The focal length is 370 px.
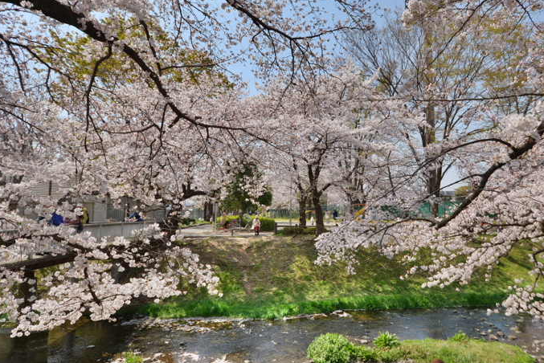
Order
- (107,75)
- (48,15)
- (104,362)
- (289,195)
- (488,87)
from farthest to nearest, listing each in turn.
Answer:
(289,195), (488,87), (104,362), (107,75), (48,15)

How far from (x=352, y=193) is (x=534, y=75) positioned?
11716mm

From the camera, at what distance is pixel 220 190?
2148cm

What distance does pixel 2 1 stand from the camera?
15.6ft

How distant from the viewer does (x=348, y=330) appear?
1160 cm

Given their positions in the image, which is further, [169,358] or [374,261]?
[374,261]

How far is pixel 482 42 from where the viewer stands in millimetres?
12960

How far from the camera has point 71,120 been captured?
8.92 meters

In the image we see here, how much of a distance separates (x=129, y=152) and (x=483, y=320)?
12.8 meters

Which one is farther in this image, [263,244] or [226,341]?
[263,244]

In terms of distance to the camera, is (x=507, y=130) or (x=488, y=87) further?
(x=488, y=87)

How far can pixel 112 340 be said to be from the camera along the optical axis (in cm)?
1173

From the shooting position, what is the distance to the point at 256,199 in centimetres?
2458

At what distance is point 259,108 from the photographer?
18.2 metres

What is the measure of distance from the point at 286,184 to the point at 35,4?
17567 millimetres

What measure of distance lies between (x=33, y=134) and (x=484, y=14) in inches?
311

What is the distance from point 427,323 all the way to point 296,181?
974cm

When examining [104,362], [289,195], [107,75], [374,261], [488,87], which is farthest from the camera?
[289,195]

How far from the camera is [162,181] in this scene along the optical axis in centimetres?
1576

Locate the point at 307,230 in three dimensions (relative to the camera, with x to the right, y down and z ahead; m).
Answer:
(2.19, 2.89, 21.98)

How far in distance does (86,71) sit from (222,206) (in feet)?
48.0

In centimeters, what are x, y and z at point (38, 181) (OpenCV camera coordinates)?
(-571, -2, 989)

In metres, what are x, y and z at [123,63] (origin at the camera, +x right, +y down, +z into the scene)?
(-2.88, -2.34, 7.65)
